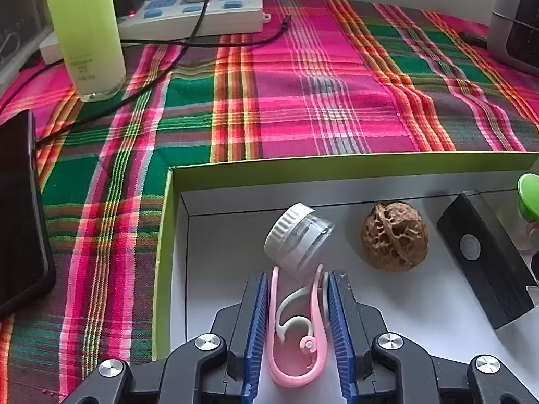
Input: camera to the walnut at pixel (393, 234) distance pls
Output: About 12.6 cm
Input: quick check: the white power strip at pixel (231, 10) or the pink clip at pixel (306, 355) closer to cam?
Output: The pink clip
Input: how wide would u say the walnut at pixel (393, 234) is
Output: About 2.9 cm
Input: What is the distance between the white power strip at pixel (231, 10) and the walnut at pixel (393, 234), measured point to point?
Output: About 25.8 cm
